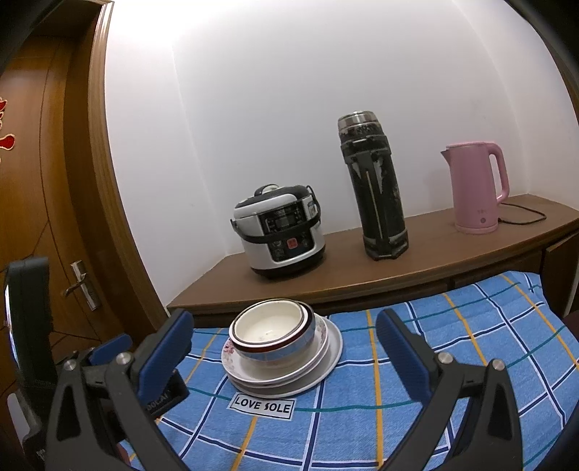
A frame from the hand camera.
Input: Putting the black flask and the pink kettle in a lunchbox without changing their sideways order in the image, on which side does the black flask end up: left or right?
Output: left
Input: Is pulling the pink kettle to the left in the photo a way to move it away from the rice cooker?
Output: no
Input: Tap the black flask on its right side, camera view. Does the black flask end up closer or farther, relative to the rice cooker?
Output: closer
